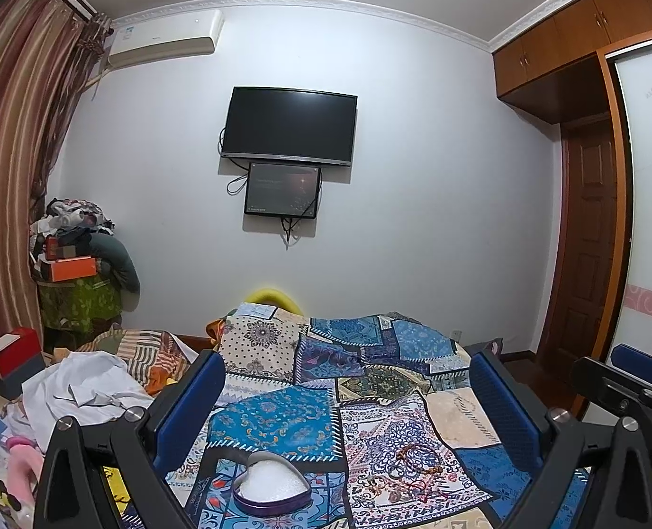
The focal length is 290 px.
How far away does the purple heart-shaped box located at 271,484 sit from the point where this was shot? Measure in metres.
0.30

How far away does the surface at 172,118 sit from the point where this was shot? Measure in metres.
1.47

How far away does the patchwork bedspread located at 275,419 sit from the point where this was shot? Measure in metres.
0.46

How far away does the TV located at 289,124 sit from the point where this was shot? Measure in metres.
1.49

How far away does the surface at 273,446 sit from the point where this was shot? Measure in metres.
0.40

